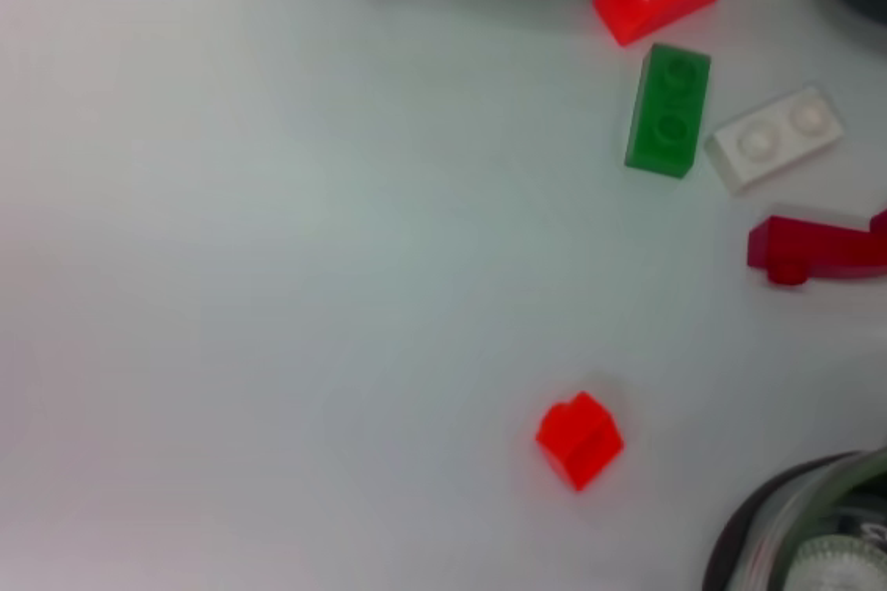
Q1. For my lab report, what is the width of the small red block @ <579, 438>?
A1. about 19 mm

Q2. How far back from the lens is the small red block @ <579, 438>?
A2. about 218 mm

